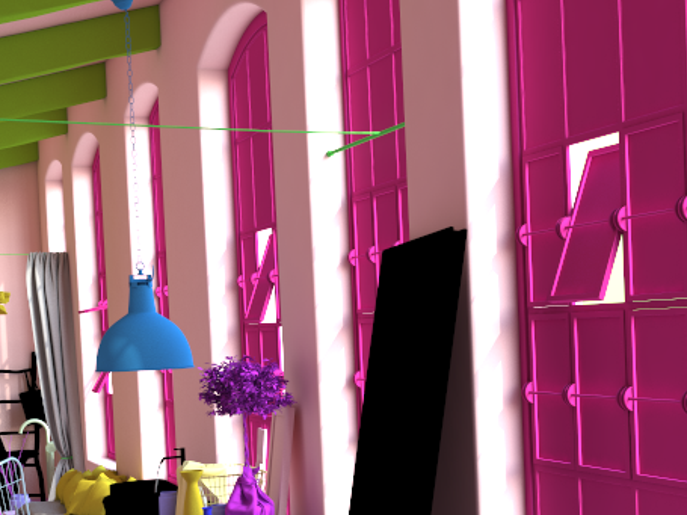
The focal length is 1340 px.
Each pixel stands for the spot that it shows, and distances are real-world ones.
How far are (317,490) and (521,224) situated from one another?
2.23 m

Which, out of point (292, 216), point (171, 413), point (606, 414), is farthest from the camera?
point (171, 413)

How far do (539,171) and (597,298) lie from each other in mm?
725

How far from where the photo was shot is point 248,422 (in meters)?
8.51

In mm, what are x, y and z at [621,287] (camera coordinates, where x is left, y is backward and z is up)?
(-2466, -11773, -261)

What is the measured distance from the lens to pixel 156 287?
10.8 meters

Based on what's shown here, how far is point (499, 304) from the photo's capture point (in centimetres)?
498

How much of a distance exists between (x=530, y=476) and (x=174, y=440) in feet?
19.6

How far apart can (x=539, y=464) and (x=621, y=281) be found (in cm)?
713

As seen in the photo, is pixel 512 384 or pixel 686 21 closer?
pixel 686 21

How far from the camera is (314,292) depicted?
661 centimetres

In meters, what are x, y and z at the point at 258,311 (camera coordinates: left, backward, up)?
(0.49, -7.98, -0.32)

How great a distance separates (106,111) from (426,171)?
6592 millimetres

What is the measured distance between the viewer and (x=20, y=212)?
15.2 metres

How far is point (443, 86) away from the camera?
5.12 m

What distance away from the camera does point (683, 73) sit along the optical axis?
4000mm

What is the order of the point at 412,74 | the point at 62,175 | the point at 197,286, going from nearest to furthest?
the point at 412,74, the point at 197,286, the point at 62,175

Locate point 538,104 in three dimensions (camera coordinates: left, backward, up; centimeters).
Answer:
(-71, -488, 55)

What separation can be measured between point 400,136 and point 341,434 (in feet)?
5.02

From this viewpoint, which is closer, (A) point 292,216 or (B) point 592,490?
(B) point 592,490

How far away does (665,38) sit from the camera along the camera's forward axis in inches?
162

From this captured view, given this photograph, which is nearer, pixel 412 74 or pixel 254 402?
pixel 412 74

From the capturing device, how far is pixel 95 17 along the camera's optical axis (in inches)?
367
